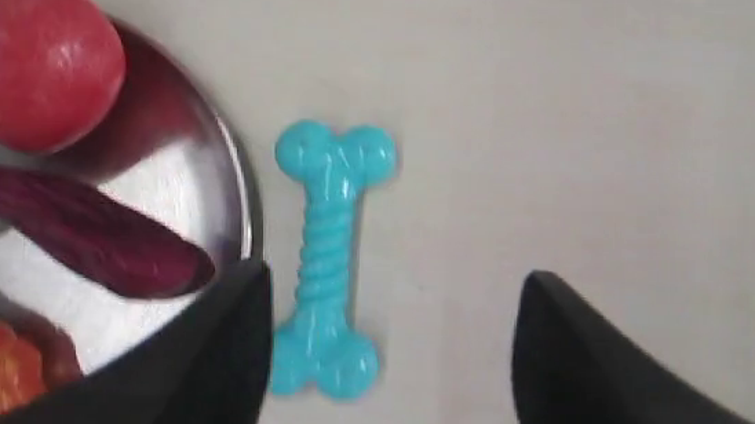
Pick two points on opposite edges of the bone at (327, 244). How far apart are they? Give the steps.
Actual span ≈ 11.9 cm
Edges: (316, 389), (337, 134)
Span in pixels = √((337 - 316)² + (389 - 134)²) = 256 px
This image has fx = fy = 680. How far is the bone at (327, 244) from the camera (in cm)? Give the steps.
Distance = focal length × actual span / span in pixels = 680 × 11.9 / 256 = 31.6 cm
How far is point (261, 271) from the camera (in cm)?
11.1
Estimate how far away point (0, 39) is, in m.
0.276
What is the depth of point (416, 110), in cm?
35.6
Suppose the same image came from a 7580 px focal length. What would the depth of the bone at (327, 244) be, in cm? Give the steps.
Distance = focal length × actual span / span in pixels = 7580 × 11.9 / 256 = 352.4 cm
